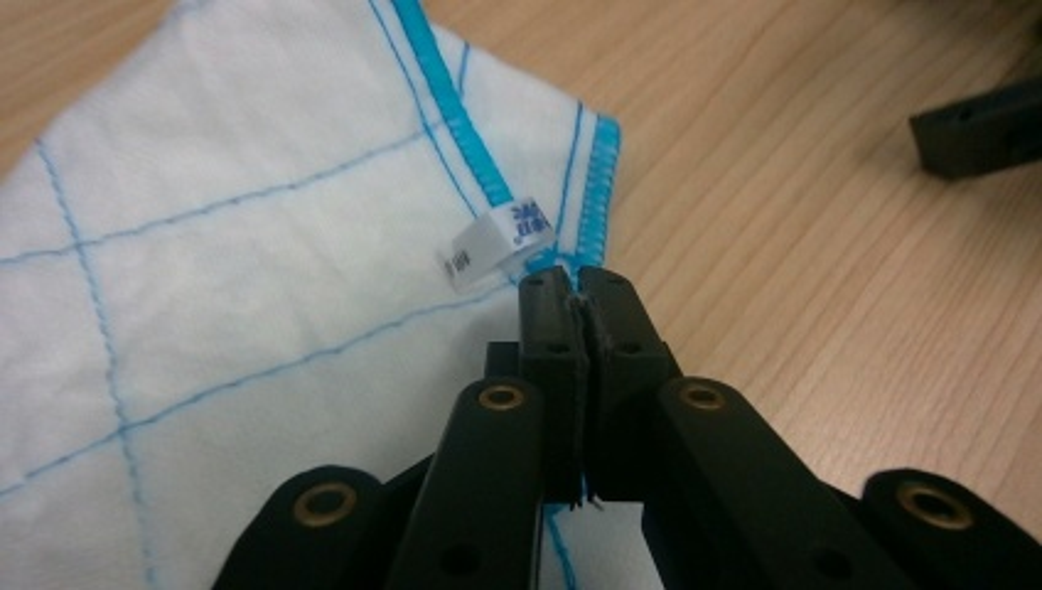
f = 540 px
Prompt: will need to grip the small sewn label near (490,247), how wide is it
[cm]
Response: Just about 1.5 centimeters.

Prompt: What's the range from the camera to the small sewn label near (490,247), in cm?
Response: Depth: 12.3 centimeters.

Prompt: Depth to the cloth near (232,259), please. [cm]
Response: Its depth is about 12.2 centimeters.

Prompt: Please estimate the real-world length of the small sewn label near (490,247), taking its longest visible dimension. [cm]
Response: Best guess, 2.8 centimeters.

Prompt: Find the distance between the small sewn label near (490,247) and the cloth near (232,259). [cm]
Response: That's roughly 5.9 centimeters.

